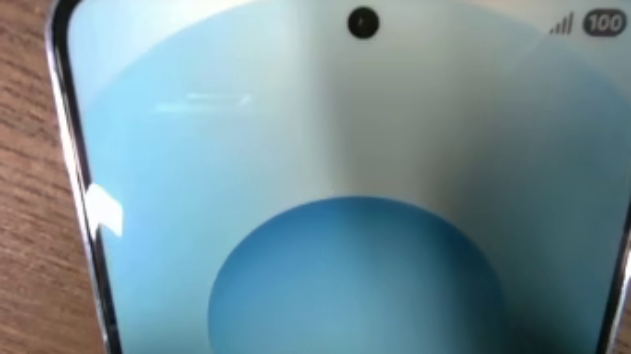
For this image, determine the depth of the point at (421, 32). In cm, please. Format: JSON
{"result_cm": 6.7}
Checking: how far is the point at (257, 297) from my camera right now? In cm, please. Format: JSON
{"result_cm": 7.9}
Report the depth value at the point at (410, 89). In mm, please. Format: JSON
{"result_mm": 69}
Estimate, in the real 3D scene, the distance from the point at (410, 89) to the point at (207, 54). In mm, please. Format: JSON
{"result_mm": 24}
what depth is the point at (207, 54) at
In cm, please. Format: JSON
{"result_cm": 7.0}
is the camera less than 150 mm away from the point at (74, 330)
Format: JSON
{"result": true}
